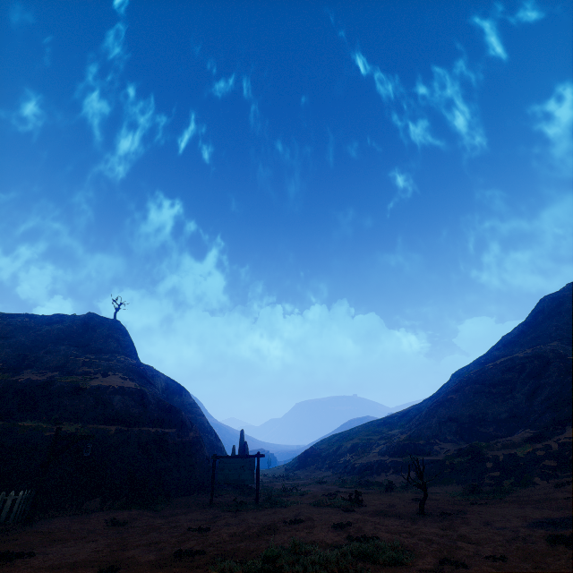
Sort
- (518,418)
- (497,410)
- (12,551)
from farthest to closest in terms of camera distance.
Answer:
(497,410), (518,418), (12,551)

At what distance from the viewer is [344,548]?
6.80 meters

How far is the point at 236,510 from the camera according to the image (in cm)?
1284

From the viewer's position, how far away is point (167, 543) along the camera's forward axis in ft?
25.4

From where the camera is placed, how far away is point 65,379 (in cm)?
2106

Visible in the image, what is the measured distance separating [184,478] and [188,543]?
40.3ft

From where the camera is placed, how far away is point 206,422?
4084 centimetres

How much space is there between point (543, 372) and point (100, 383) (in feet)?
118

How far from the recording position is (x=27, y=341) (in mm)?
32812

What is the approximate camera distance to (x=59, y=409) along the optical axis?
17812mm

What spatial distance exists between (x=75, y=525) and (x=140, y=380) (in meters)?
20.6

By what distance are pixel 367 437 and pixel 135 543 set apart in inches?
1608

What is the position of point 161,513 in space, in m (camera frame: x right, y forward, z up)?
(-5.49, 12.60, -9.98)

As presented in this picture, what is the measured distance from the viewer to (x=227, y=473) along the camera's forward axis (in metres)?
15.2

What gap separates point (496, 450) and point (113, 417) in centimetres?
2561

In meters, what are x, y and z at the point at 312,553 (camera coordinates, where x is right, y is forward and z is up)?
(0.58, 6.28, -5.86)

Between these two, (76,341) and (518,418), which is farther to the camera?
(76,341)

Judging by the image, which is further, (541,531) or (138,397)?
(138,397)

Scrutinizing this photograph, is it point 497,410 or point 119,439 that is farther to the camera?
point 497,410

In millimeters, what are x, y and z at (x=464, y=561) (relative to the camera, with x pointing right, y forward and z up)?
(3724, 6004, -5769)

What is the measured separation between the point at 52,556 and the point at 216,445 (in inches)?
1340

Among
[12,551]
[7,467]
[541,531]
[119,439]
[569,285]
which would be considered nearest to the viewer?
[12,551]

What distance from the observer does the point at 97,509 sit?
12.2 meters
